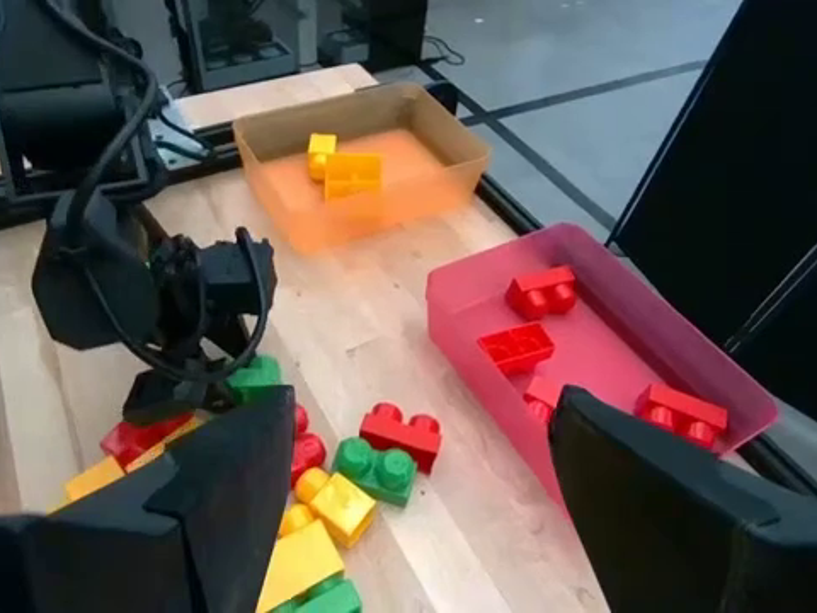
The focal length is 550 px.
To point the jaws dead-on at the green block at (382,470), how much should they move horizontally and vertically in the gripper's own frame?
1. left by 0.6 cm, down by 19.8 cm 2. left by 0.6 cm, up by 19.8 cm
1
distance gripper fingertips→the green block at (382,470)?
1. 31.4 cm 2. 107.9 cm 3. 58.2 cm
1
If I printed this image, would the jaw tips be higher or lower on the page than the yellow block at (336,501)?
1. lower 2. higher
2
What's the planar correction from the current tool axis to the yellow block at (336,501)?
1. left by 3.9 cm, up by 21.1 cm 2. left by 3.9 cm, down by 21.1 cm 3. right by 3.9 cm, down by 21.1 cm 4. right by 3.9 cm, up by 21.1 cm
2
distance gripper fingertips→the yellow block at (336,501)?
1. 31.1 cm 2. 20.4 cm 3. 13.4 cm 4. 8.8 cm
1
